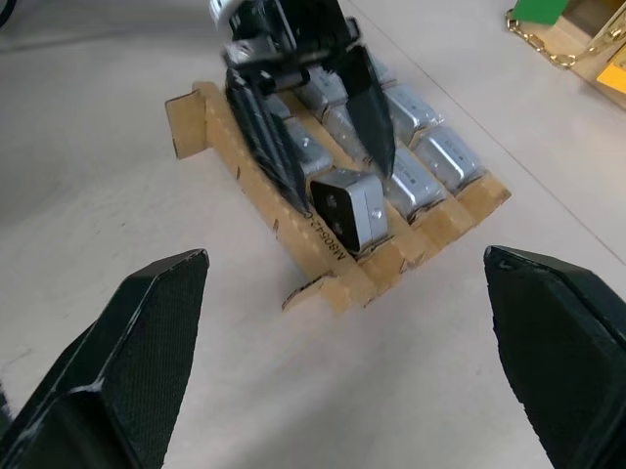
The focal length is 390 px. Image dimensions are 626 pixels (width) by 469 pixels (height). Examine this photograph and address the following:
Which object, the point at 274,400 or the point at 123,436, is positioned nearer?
the point at 123,436

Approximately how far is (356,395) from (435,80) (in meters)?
0.309

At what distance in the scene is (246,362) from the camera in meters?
0.222

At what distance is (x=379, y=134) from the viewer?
22.5cm

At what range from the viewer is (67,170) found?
262 millimetres

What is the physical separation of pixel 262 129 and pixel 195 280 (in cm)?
12.0

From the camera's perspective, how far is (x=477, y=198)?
0.856ft

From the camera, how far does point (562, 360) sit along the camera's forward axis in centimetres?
6.8

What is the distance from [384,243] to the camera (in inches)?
9.03

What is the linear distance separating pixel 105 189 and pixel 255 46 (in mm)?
145

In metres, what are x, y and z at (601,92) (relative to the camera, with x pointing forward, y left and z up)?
(0.417, -0.318, 0.152)

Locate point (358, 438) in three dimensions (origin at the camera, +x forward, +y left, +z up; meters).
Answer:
(0.212, -0.028, -0.113)

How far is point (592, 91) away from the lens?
419 mm

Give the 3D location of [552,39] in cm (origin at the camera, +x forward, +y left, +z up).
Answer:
(41.5, -26.4, 20.9)

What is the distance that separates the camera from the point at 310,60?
0.208 meters

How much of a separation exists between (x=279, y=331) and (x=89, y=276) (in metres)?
0.119

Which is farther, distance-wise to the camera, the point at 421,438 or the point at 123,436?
the point at 421,438

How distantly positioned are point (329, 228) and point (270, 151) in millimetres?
59

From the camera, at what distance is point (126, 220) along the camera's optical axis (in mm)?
252

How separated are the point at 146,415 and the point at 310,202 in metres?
0.181

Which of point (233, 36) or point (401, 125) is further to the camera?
point (401, 125)

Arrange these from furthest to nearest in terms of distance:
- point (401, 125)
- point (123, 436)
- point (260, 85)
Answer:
point (401, 125)
point (260, 85)
point (123, 436)

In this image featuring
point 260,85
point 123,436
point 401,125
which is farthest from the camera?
point 401,125
